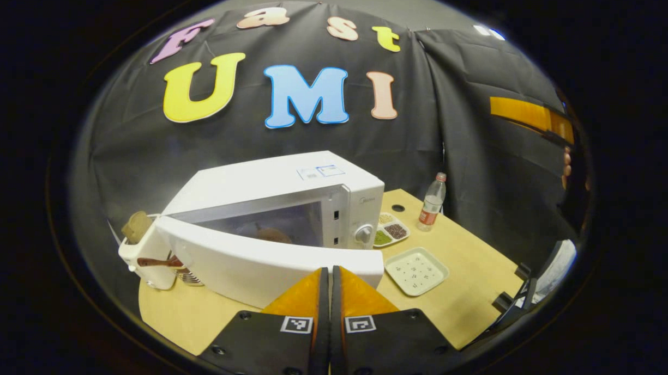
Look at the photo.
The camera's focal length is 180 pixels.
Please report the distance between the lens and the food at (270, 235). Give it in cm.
around 42.0 cm
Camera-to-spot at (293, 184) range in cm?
around 29.7 cm
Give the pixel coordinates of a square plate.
(416, 269)
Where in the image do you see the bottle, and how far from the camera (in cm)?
(431, 203), 48.2 cm
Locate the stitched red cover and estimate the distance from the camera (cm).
stitched red cover not found
